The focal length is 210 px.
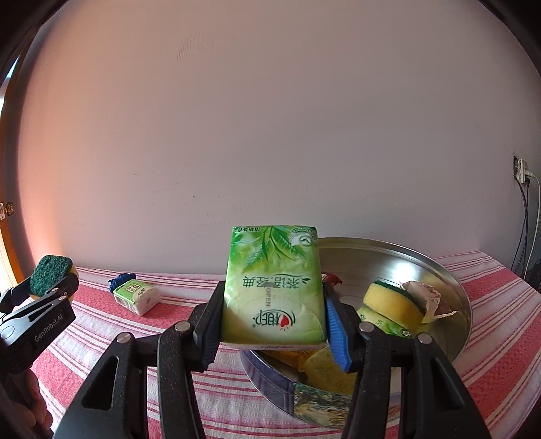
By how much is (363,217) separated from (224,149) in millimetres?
296

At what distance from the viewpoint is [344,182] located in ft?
1.21

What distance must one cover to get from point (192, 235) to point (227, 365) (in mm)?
261

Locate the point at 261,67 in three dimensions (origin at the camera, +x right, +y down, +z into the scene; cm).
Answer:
(-1.8, -29.2, 28.3)

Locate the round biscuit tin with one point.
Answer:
(453, 290)

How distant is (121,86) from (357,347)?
0.52 meters

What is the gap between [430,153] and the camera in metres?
0.34

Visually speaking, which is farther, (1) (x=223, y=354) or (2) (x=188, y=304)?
(2) (x=188, y=304)

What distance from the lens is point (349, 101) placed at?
31.2cm

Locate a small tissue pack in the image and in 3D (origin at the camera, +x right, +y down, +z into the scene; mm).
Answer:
(137,297), at (-193, 93, 244)

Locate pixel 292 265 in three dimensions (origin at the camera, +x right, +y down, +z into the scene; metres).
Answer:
(0.011, 0.017, 0.108)

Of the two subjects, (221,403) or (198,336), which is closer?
(198,336)

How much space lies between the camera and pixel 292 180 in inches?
14.21

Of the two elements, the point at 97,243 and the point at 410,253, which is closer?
the point at 410,253

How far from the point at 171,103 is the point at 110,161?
0.17 meters

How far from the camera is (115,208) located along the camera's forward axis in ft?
1.13

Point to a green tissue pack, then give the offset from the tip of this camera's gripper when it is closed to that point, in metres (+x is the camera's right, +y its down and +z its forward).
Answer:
[272, 287], offset (-0.001, -0.009, -0.027)

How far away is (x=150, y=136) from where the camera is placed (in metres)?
0.31

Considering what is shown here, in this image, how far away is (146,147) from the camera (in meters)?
0.32

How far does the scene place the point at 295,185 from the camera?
365mm

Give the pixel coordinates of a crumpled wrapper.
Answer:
(423, 297)
